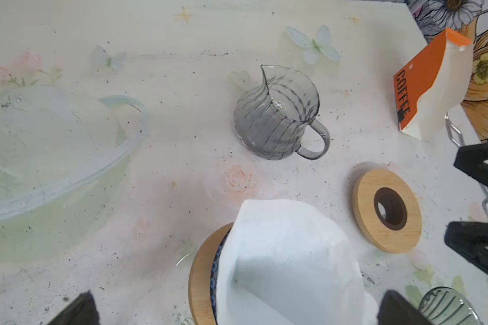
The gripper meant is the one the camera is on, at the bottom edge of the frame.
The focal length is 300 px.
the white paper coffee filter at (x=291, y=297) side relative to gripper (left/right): right
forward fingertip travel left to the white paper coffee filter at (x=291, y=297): 9 centimetres
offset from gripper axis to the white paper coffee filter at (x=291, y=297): right 4 centimetres, down 11 centimetres
